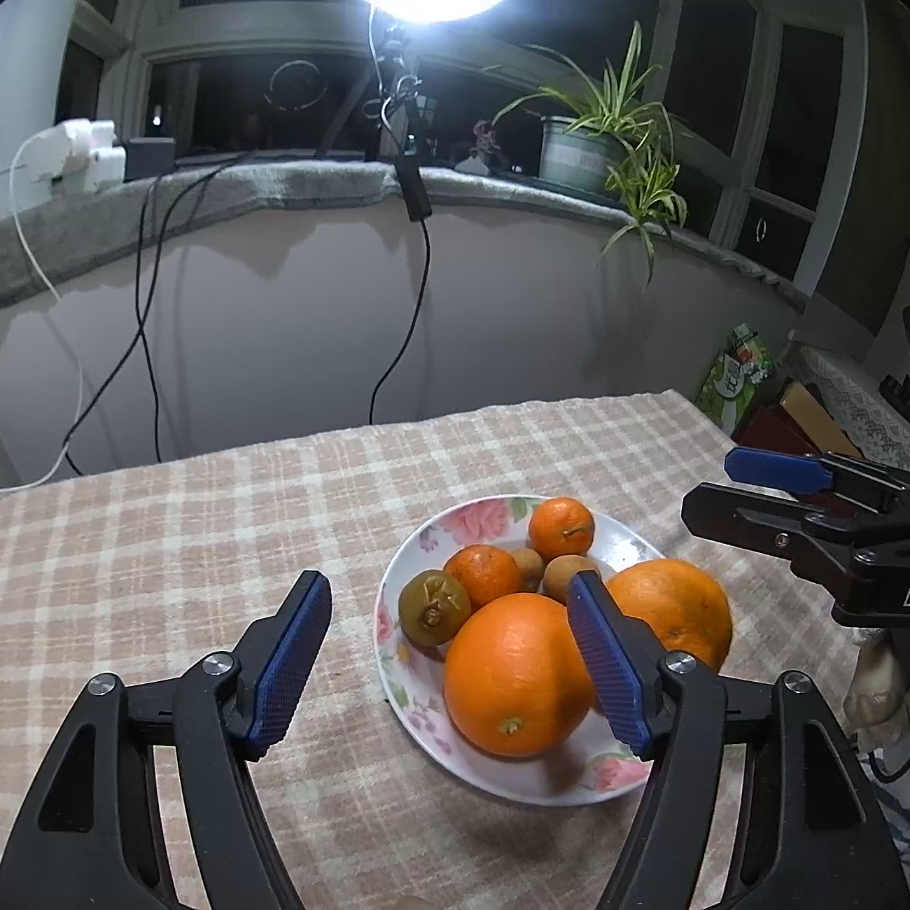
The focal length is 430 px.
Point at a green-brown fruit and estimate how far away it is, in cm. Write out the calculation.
Location: (430, 606)
Edge pixels: (405, 635), (459, 581)
Span in the image = √((459 − 405)² + (635 − 581)²) = 76 px
Actual span ≈ 3.3 cm
Distance from the camera = focal length × actual span / span in the image = 430 × 3.3 / 76 = 18.7 cm
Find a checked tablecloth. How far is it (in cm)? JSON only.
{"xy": [143, 547], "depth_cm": 21.1}
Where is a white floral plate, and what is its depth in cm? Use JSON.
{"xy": [413, 554], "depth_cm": 21.5}
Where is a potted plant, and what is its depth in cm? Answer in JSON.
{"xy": [588, 151], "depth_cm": 43.4}
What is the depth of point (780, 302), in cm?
73.8
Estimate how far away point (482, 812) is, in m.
0.14
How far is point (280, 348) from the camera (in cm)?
40.6
